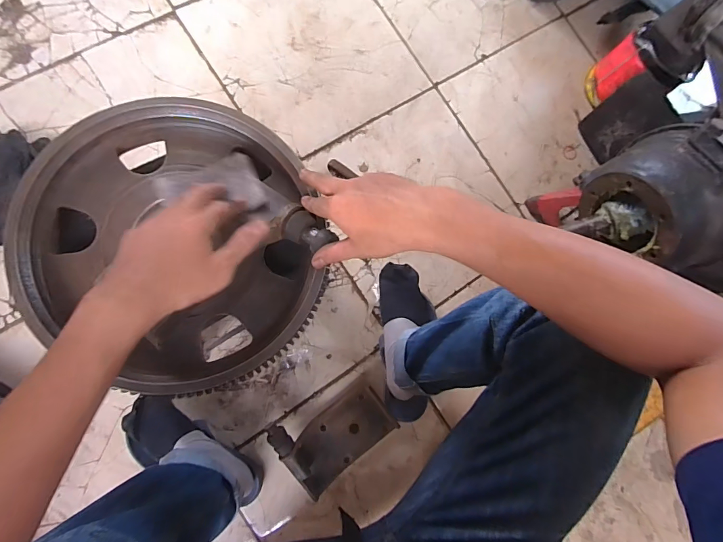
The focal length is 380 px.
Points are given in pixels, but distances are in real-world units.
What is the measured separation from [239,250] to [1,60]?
0.806m

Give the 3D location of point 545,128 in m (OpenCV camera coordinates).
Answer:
(0.428, -0.332, 0.927)

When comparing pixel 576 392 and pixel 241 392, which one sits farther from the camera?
pixel 241 392

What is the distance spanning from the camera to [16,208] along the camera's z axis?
36.1 centimetres

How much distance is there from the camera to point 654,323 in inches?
10.65

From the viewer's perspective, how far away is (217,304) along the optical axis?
0.408m

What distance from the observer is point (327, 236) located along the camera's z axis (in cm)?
39.2

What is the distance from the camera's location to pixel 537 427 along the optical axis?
0.374m

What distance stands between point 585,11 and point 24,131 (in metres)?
1.271

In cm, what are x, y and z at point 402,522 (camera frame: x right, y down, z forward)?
(4.6, 28.6, 42.8)

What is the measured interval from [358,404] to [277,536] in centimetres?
26.8

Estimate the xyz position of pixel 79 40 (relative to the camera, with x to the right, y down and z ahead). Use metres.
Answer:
(-0.561, -0.457, 0.761)

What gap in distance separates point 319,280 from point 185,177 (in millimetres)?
186

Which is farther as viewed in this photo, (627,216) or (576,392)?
(627,216)

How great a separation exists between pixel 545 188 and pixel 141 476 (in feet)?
3.054

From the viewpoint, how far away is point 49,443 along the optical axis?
0.222m

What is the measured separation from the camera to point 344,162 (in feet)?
2.665

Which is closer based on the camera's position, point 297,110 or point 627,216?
point 627,216

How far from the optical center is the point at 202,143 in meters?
0.434

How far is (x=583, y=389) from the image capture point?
342 millimetres

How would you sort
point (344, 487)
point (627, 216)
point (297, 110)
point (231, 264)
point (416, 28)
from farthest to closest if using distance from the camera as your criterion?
point (416, 28) > point (297, 110) > point (344, 487) > point (627, 216) > point (231, 264)

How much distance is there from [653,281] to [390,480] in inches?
23.84

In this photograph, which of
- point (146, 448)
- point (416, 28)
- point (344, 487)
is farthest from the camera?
point (416, 28)
